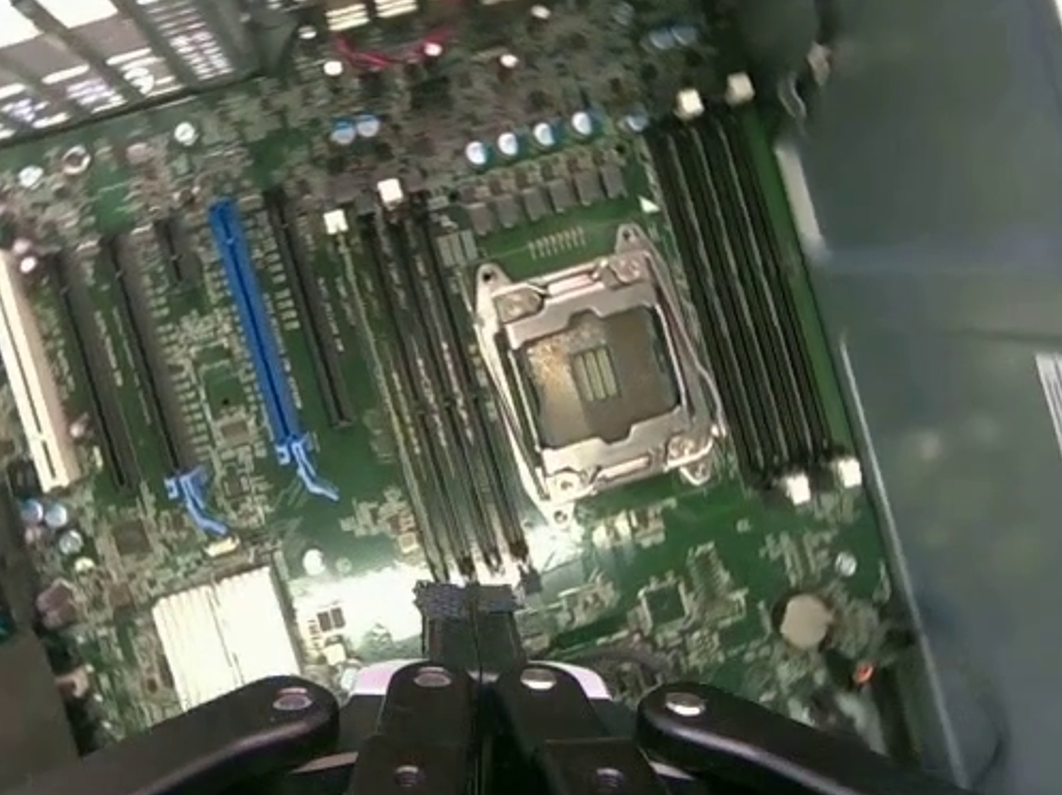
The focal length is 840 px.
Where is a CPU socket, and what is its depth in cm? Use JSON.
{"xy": [600, 376], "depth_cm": 32.0}
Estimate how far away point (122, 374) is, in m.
0.312
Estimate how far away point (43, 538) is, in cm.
30.5
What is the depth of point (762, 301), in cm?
32.3
